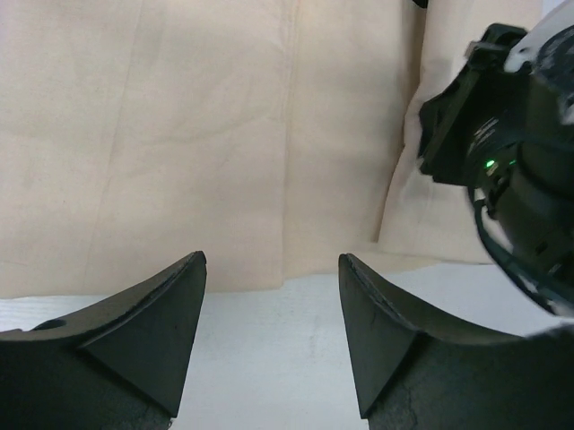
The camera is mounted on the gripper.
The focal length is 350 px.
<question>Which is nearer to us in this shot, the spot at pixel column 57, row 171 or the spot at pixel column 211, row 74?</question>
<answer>The nearer one is the spot at pixel column 57, row 171.</answer>
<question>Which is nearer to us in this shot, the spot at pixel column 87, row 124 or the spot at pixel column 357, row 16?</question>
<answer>The nearer one is the spot at pixel column 87, row 124.</answer>
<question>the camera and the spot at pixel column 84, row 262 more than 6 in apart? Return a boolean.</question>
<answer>true</answer>
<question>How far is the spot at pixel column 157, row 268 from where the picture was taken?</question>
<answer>It's roughly 11.3 in from the lens.</answer>
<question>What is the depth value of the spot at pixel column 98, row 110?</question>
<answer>10.4 in from the camera.</answer>
